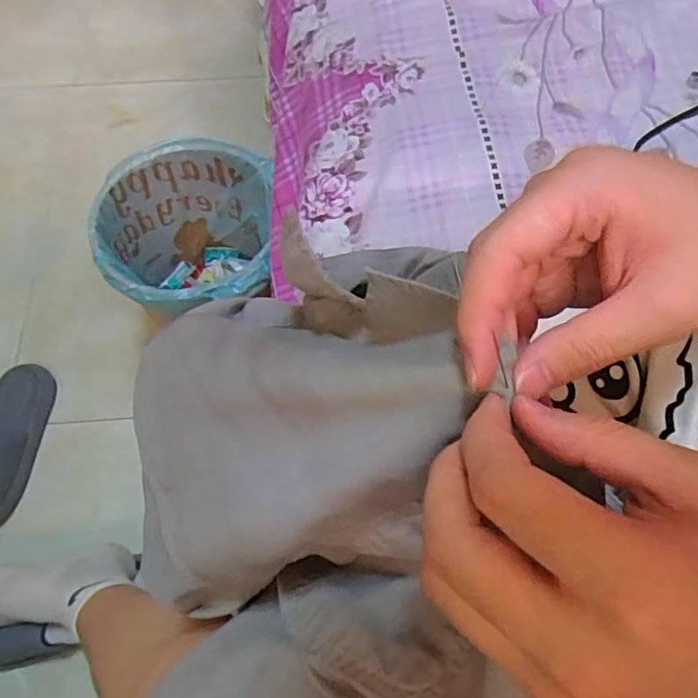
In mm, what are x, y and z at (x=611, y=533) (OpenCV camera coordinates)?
(65, 46, 138)

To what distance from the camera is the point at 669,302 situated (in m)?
0.184

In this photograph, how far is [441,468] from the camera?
0.181 m

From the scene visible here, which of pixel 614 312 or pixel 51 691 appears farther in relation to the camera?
pixel 51 691

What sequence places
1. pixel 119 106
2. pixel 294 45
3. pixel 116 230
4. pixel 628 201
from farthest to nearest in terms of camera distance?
pixel 119 106
pixel 116 230
pixel 294 45
pixel 628 201

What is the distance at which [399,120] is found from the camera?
585mm

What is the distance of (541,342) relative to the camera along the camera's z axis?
0.198 meters

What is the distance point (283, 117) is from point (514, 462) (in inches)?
24.74

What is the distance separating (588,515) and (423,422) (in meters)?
0.076

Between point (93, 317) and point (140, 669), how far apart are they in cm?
70.5

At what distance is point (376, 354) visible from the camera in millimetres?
240

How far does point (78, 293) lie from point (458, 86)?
738 millimetres

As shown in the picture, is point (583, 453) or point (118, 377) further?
point (118, 377)

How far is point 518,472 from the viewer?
154 mm

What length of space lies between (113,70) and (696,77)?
1147mm

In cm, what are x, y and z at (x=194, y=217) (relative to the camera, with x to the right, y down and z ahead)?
(-24.7, -20.9, 91.3)

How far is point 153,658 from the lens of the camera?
0.397 metres

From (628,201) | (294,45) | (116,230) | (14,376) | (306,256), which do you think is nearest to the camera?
(628,201)

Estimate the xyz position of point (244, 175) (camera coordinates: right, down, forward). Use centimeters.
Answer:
(-14.9, -24.7, 81.5)

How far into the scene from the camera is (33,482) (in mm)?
851

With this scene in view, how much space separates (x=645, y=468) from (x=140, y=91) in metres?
1.337

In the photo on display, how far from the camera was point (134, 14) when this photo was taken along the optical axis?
136.5 cm

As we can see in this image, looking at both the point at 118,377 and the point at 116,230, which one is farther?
the point at 118,377
